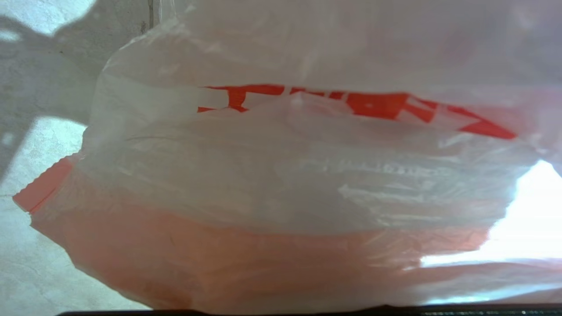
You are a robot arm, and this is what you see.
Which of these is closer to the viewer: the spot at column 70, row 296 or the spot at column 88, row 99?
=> The spot at column 88, row 99
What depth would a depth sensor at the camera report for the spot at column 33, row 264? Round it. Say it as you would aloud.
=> Thirty-seven centimetres
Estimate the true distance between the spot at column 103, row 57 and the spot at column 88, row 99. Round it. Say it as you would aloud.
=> Five centimetres
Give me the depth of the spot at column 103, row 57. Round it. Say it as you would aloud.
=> Twenty-eight centimetres
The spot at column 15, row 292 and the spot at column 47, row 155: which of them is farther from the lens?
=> The spot at column 15, row 292
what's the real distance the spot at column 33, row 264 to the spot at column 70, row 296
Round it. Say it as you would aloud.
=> Seven centimetres
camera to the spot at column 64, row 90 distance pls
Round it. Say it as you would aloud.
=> Twenty-nine centimetres
